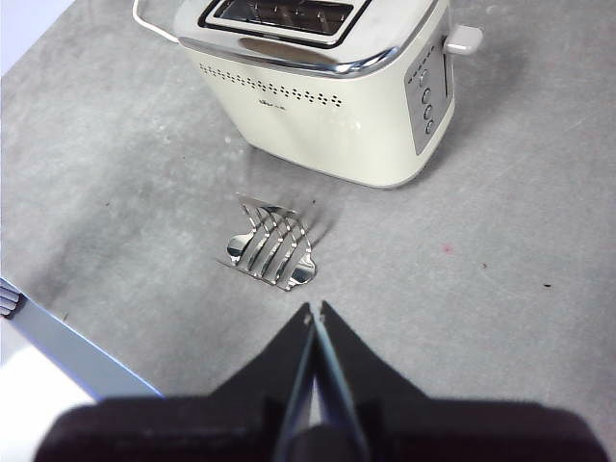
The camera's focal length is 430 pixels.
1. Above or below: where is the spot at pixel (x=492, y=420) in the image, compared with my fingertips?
Below.
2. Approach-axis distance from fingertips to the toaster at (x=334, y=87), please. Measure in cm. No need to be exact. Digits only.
25
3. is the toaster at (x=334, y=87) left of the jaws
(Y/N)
N.
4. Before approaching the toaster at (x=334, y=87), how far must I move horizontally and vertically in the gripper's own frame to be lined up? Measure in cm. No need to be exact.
right by 1, up by 5
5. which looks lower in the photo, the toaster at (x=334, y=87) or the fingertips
The fingertips.
